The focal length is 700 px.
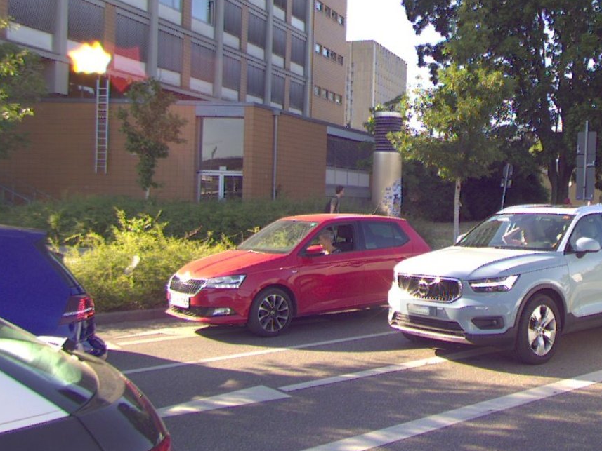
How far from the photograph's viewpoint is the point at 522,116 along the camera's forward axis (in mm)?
33412

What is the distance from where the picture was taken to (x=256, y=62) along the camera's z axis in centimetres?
5159

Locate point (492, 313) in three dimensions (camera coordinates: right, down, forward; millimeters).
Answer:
(1861, 832, 6632)

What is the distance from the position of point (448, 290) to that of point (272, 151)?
22381mm

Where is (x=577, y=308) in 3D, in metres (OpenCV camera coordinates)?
(3.00, 0.87, 7.26)

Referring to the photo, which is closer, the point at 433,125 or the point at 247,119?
the point at 433,125

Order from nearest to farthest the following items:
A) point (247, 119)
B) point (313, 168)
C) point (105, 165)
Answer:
point (247, 119)
point (105, 165)
point (313, 168)

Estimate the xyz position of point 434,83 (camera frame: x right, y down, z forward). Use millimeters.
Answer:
(2976, -3044, 15188)

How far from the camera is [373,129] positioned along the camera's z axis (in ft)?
86.4

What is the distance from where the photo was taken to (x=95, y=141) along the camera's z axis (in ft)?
97.3

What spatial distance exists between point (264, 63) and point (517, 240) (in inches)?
1841

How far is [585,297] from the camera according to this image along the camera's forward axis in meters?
7.38

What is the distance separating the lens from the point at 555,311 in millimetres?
6978

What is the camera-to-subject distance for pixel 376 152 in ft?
73.6

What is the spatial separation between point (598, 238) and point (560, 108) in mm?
32110

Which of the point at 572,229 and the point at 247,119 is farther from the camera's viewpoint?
the point at 247,119

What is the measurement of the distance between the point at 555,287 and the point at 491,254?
2.52ft

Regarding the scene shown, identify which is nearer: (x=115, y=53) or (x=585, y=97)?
(x=585, y=97)

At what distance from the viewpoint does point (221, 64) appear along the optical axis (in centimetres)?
4705

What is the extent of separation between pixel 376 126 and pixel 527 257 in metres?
16.0

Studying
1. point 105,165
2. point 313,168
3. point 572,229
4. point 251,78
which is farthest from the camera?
point 251,78

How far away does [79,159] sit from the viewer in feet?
99.3

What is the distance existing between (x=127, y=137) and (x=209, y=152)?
7.55 meters
